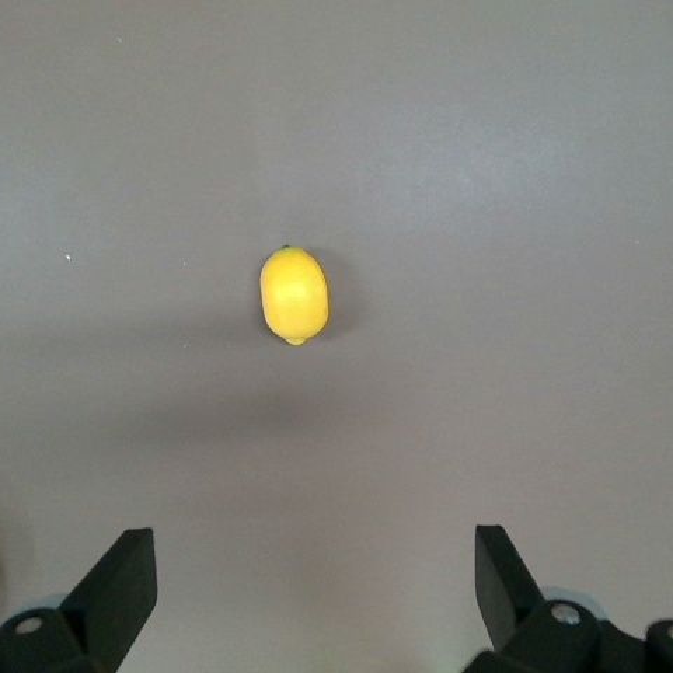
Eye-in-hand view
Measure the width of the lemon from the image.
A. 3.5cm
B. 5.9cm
B.
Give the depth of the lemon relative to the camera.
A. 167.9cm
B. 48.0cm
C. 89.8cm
B.
